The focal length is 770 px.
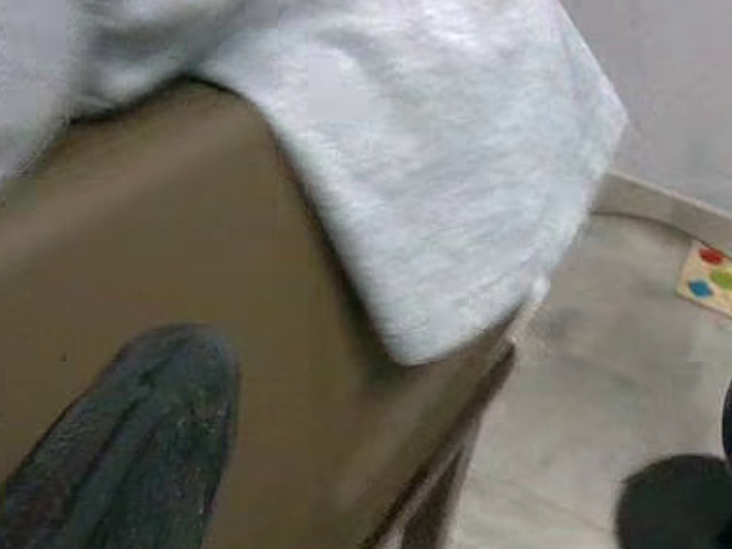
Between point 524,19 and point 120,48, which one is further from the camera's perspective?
point 524,19

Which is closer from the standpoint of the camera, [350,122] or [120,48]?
[120,48]

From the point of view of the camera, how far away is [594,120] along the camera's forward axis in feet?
1.130

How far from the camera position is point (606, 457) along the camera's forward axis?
3.353 ft

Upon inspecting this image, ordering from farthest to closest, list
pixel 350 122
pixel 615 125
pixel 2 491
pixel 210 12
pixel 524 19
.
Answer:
pixel 615 125, pixel 524 19, pixel 350 122, pixel 210 12, pixel 2 491

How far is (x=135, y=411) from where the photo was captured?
0.074 meters

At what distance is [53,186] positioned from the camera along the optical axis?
7.18 inches

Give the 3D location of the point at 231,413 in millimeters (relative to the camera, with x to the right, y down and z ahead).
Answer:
(-17, 18, 101)

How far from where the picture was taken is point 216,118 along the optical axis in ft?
0.707

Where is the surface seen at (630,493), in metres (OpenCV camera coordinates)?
(0.346, 0.286, 0.965)

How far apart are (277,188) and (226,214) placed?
20mm

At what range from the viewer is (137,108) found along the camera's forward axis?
0.210 meters

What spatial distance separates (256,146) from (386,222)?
0.165ft

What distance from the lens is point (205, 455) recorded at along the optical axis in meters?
0.089

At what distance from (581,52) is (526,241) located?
0.376ft

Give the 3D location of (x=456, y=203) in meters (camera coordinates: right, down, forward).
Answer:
(0.032, -0.024, 0.270)

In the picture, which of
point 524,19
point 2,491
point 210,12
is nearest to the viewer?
point 2,491

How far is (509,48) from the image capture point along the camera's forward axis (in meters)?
0.288

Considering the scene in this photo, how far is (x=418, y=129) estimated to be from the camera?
10.21 inches

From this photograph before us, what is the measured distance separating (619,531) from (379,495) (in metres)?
0.719

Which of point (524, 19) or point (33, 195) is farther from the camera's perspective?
point (524, 19)

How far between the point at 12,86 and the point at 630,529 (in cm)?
93.2

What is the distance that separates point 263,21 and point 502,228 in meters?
0.109
